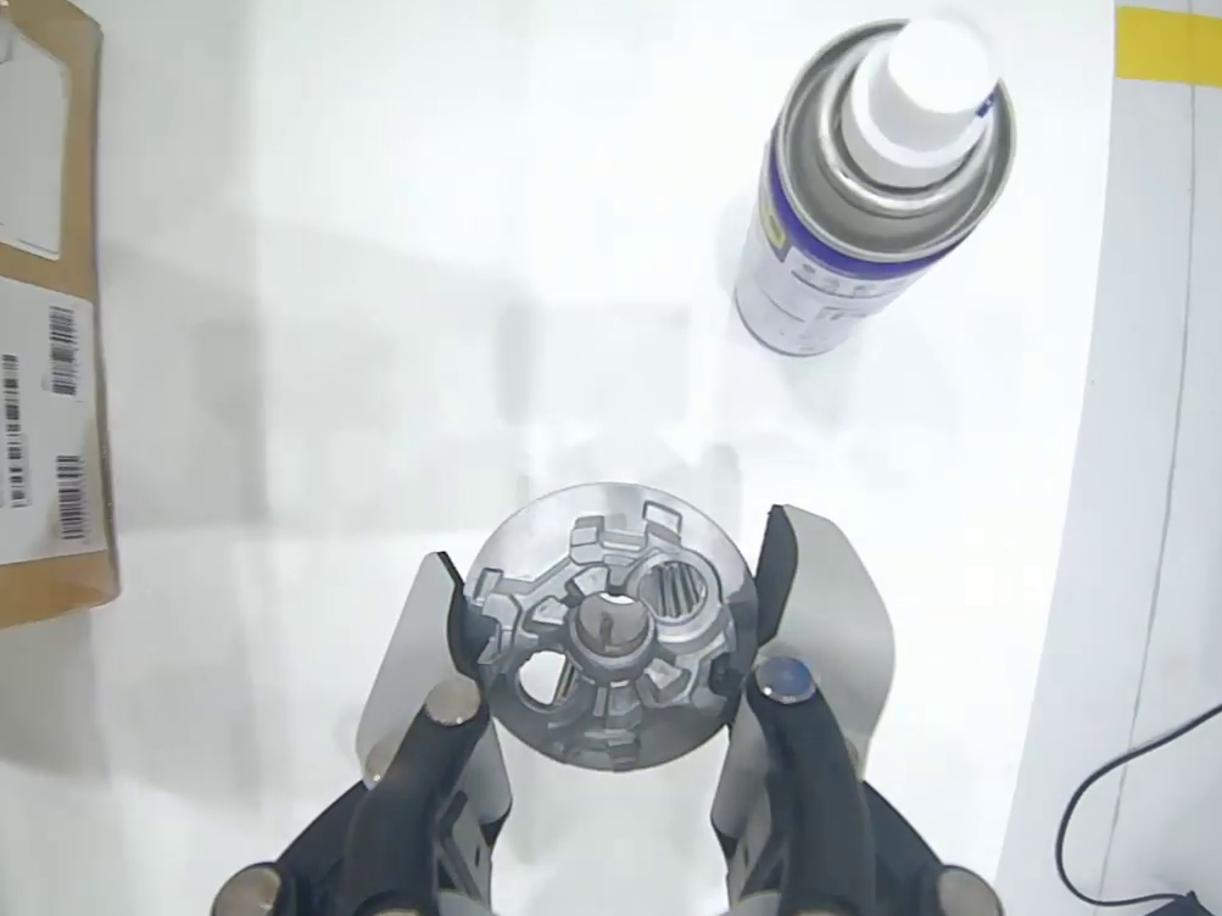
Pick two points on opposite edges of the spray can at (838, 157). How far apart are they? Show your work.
Actual size ≈ 4.3 cm
Edges: (786, 97), (932, 265)
Size in the image = sqrt((932 - 786)^2 + (265 - 97)^2) = 223 px
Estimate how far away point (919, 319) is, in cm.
19.6
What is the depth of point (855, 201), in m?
0.103
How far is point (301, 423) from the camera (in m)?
0.226
